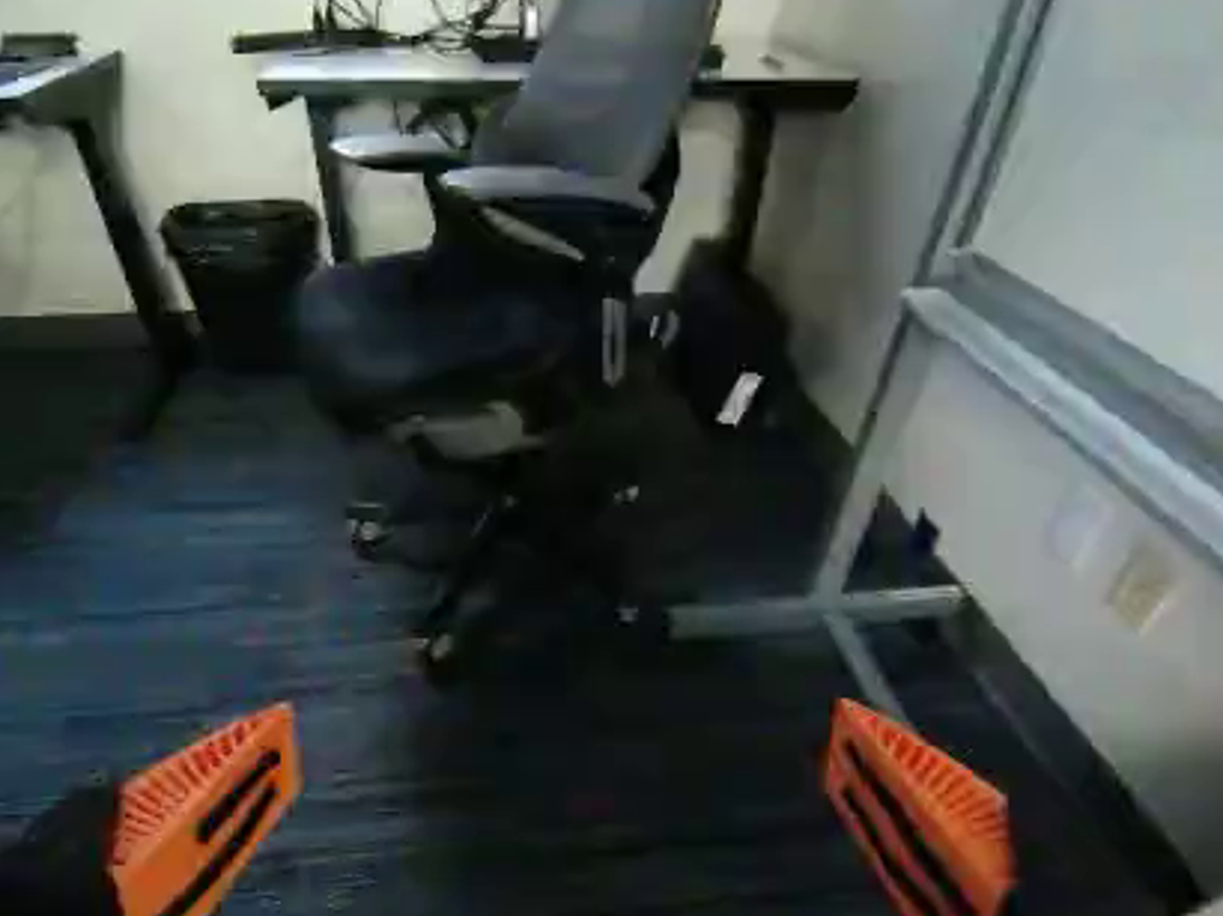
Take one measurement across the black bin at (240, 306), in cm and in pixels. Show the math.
Actual size ≈ 43.1 cm
Edge pixels: (240, 201), (240, 368)
Size in the image = 368 − 201 = 167 px
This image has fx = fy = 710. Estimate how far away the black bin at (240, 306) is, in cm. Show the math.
Distance = focal length × actual size ÷ size in the image = 710 × 43.1 ÷ 167 = 183.2 cm
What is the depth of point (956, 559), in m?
1.314
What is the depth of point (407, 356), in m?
0.992
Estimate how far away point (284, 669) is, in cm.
125.1
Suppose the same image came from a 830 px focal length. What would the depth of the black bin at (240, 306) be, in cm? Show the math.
Distance = focal length × actual size ÷ size in the image = 830 × 43.1 ÷ 167 = 214.2 cm
